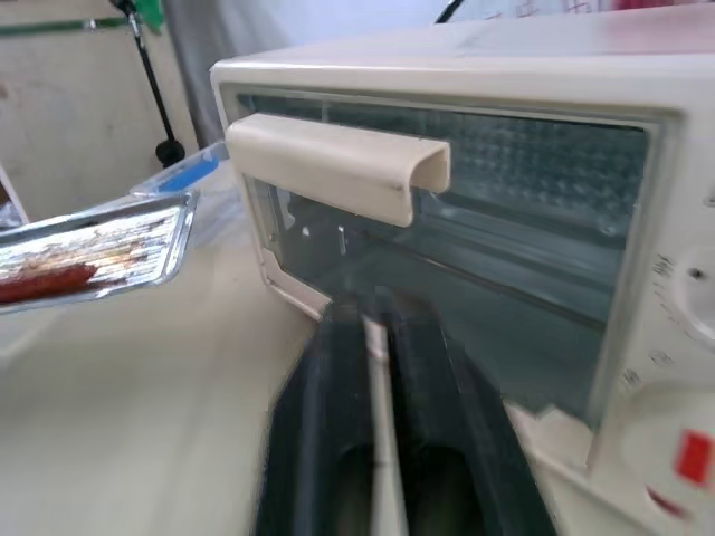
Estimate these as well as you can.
Question: How much distance separates the camera from the red button at [693, 456]? Roughly is fine. Use a full sentence.
Answer: The estimated depth of the red button at [693, 456] from the camera is 6 in.

Question: Point [363, 176] — depth? Roughly is fine. Use a full sentence.
Answer: The image puts point [363, 176] at a depth of 7 in.

Question: How far are point [363, 176] and the red button at [693, 456] from each other? Roughly is fine. Use a full sentence.
Answer: Measured point to point, point [363, 176] and the red button at [693, 456] are 6 in apart.

Question: how far away is point [641, 485] from point [535, 105]
Roughly is fine. Use a full sentence.
Answer: The actual distance between point [535, 105] and point [641, 485] is close to 6 in.

Question: How distant is point [473, 395] from point [590, 123]? Roughly is fine. Use a full sentence.
Answer: distance from point [590, 123] to point [473, 395] is roughly 5 in

Question: Depth to point [535, 105], please. Roughly is fine. Use a full sentence.
Answer: Point [535, 105] is at a depth of 6 in.

Question: What depth does the camera see point [590, 123] at? Roughly is fine. Use a full sentence.
Answer: Along the camera's viewing axis, point [590, 123] is 6 in out.

